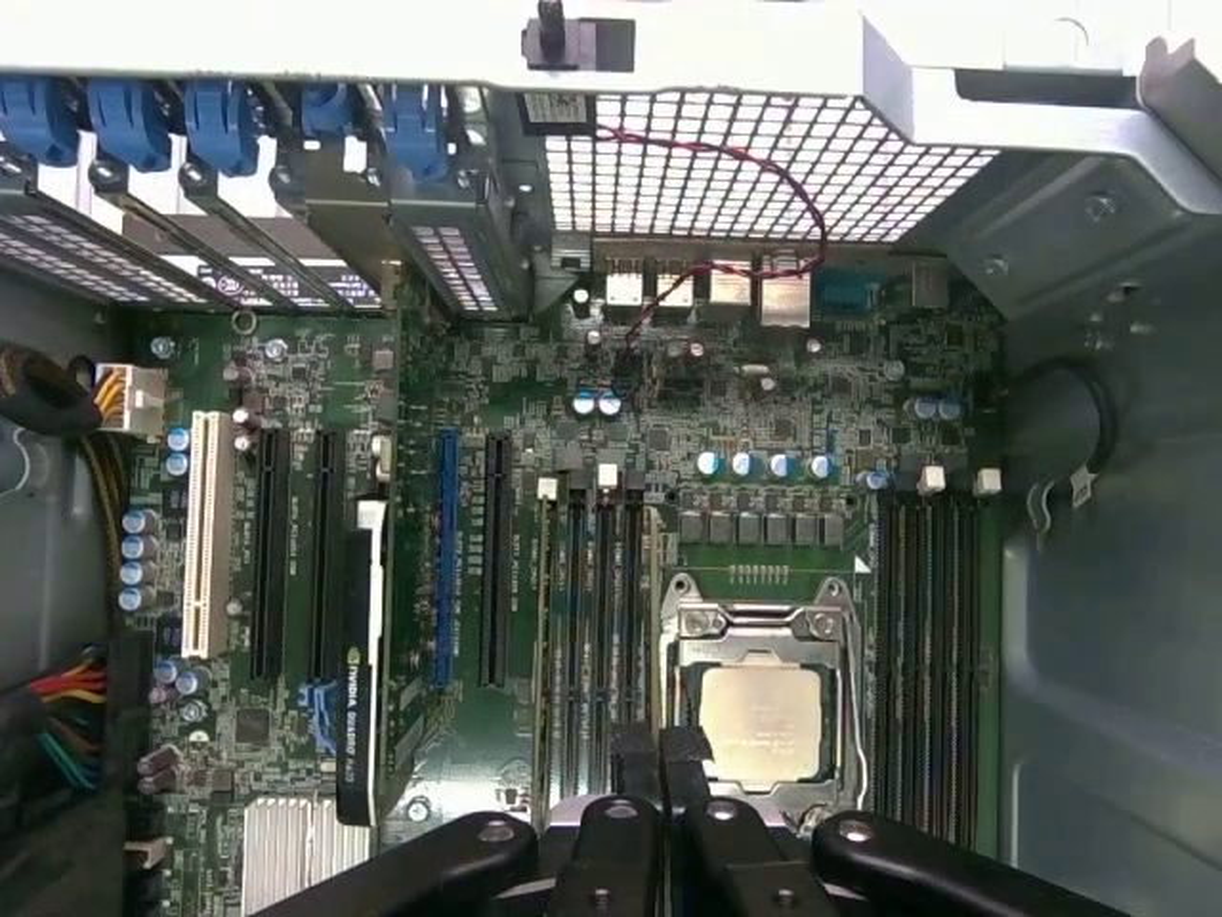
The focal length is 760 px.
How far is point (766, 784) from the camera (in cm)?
26.7
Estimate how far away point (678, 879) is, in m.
0.111
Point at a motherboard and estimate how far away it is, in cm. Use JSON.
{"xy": [503, 543], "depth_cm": 27.3}
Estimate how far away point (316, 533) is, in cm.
27.0
